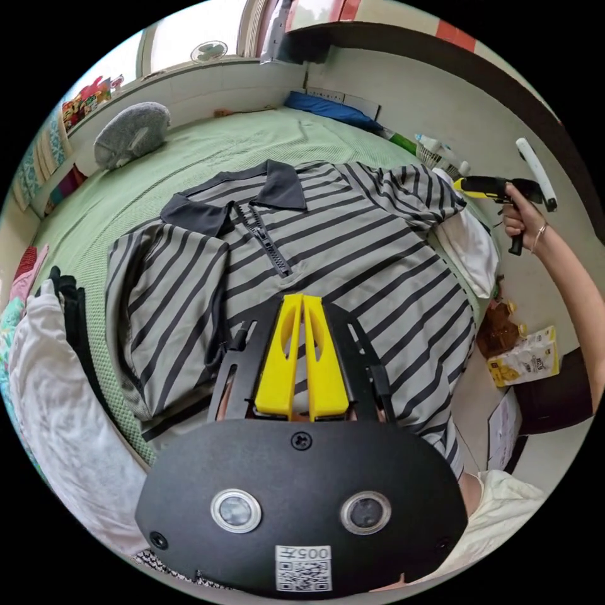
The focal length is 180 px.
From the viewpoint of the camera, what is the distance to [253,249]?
218 mm

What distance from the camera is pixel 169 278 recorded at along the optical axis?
18.6 centimetres

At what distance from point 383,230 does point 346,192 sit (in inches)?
4.34

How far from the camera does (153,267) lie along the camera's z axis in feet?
0.602

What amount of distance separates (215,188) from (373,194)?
30.2 centimetres

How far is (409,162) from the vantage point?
47.7 cm

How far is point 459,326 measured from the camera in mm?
215

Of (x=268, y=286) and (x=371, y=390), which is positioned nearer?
(x=371, y=390)

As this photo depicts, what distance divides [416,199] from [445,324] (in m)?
0.278

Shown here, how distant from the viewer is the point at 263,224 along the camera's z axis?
232 mm

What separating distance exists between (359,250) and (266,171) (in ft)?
0.815

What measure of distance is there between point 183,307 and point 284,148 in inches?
18.27

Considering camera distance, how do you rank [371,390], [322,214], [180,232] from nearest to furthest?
[371,390] < [180,232] < [322,214]

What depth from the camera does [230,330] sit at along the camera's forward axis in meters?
0.181

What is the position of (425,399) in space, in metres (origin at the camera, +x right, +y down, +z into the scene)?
(0.138, 0.107, 0.157)

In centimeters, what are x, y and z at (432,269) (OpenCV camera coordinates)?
(21.3, -6.1, 24.6)

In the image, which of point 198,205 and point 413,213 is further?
point 413,213

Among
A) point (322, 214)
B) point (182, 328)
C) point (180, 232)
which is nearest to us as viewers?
point (182, 328)

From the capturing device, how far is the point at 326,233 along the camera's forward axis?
9.49 inches

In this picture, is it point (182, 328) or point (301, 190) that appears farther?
point (301, 190)

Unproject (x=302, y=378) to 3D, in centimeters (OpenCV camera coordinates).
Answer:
(-0.3, 7.3, 17.0)

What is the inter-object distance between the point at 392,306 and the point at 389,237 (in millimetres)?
119

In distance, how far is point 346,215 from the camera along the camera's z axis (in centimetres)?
26.0
